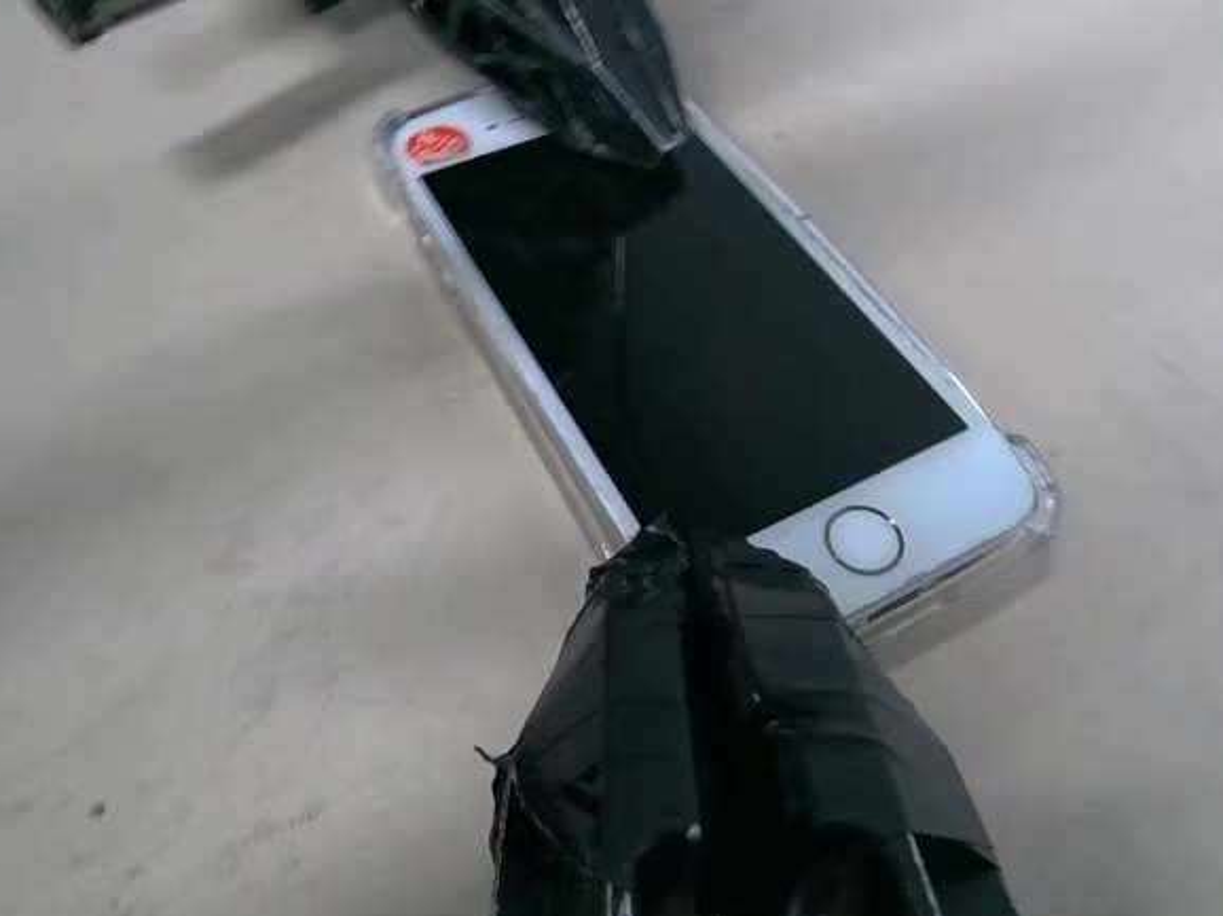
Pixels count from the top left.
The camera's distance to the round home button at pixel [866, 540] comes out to 4 in.
